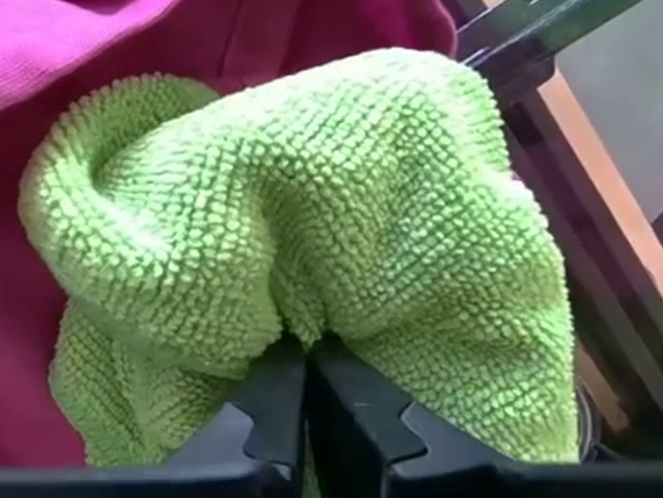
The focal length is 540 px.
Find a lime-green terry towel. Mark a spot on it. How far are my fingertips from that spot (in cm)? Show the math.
Where the fingertips would meet: pixel (308, 357), depth ~ 10.9 cm
Lime-green terry towel: pixel (308, 203), depth ~ 9.1 cm
Ahead = object depth - fingertip depth = 9.1 - 10.9 = -1.8 cm
Right of the fingertips ~ -0.2 cm
Down from the fingertips ~ -2.9 cm
Straight-line distance = sqrt(ahead**2 + right**2 + down**2) = sqrt((-1.8)**2 + (-0.2)**2 + (-2.9)**2) = 3.4 cm
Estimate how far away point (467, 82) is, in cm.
10.0
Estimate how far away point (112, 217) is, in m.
0.092
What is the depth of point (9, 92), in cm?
8.8
